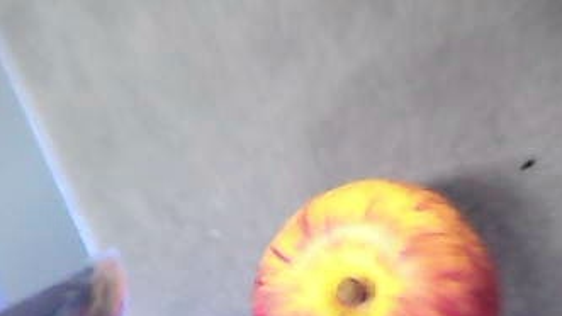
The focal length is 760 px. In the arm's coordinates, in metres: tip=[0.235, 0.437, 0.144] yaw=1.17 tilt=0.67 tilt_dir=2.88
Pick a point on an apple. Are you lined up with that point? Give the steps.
Apple: pixel (376, 301)
Where the gripper would land if it went straight down: (416, 306)
Gap right in the image ≈ -0.010 m
Gap up in the image ≈ 0.001 m
Image right, in the arm's axes = (cos(yaw), sin(yaw)) = (cos(1.17), sin(1.17)) = (0.390, 0.921)
Image up, in the arm's axes = (-sin(yaw), cos(yaw)) = (-0.921, 0.390)
Move = gap right × image right + gap up × image up = -0.010 × (0.390, 0.921) + 0.001 × (-0.921, 0.390) = (-0.005, -0.009) m
New position = tip + move = (0.235, 0.437) + (-0.005, -0.009) = (0.230, 0.428) m
Length of the move = √((-0.005)² + (-0.009)²) = 0.010 m
Lined up (within 0.02 m)? 0.010 < 0.02, so yes
